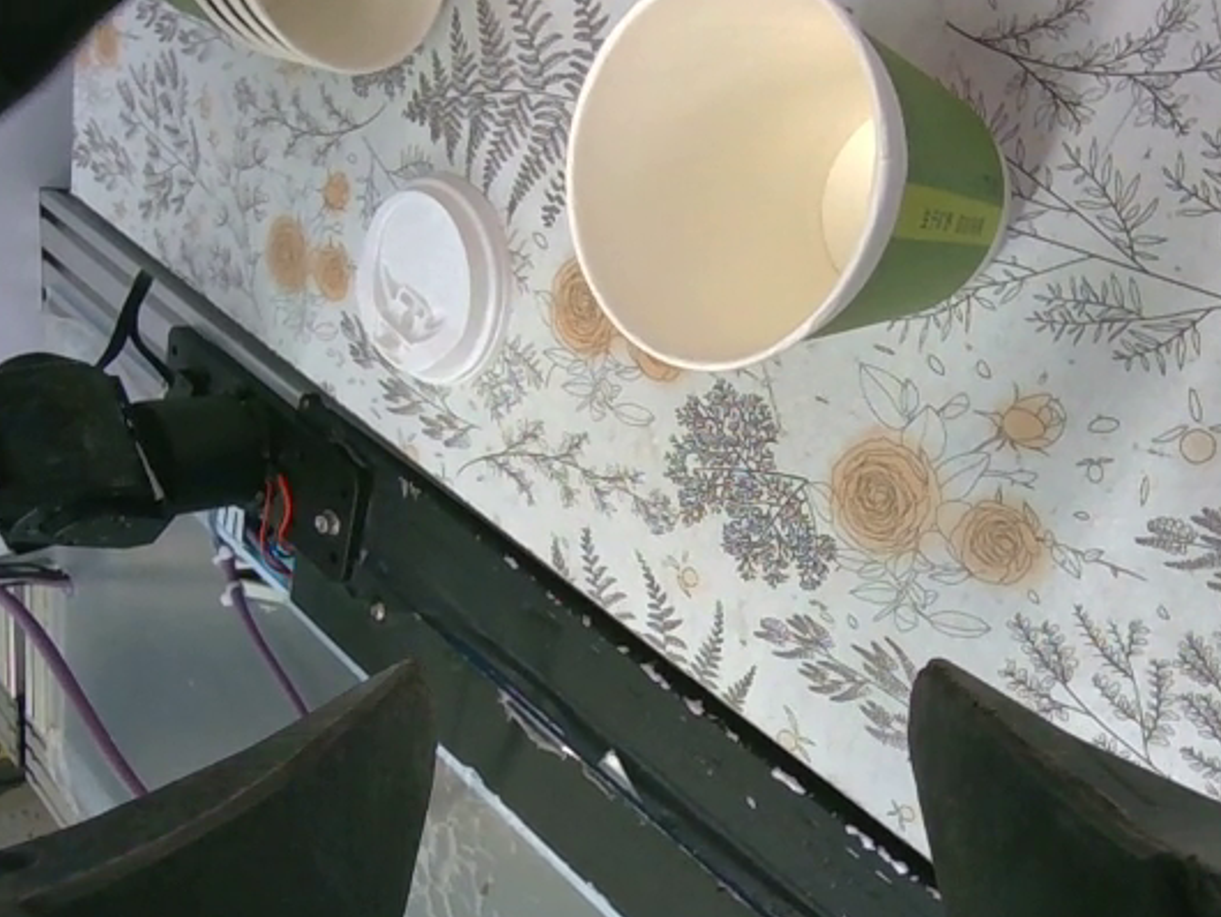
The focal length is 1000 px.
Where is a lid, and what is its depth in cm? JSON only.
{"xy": [438, 286], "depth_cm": 43.4}
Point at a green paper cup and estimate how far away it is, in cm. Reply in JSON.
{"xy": [784, 173], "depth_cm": 29.5}
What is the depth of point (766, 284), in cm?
27.6
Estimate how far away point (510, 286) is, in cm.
42.6
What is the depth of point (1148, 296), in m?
0.274
